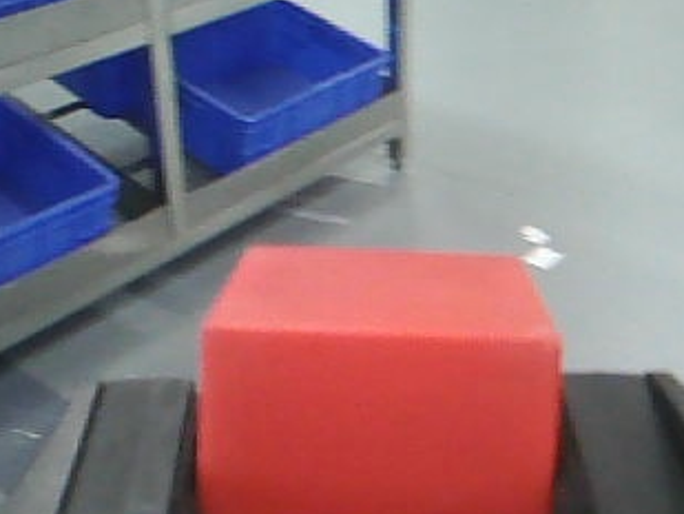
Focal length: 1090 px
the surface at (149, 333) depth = 1.9 metres
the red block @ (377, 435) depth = 0.1 metres
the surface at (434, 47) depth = 3.0 metres
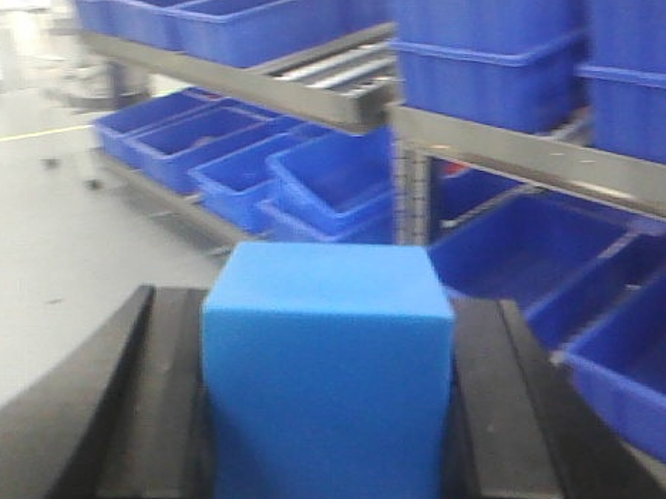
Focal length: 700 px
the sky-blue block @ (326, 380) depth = 0.1 metres
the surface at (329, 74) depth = 1.8 metres
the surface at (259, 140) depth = 2.4 metres
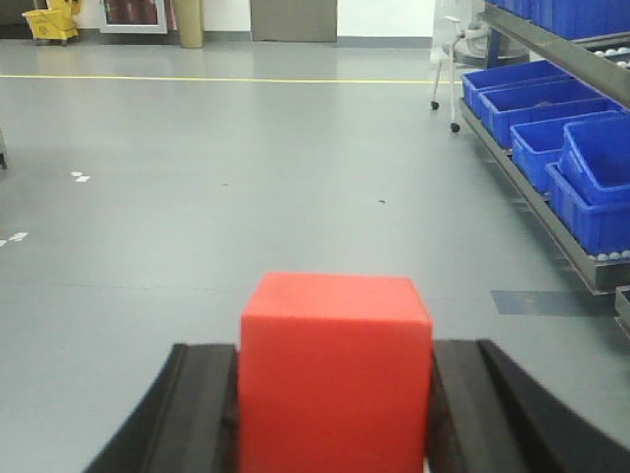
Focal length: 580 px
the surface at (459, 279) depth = 2.0 metres
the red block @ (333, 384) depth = 0.1 metres
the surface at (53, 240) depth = 2.2 metres
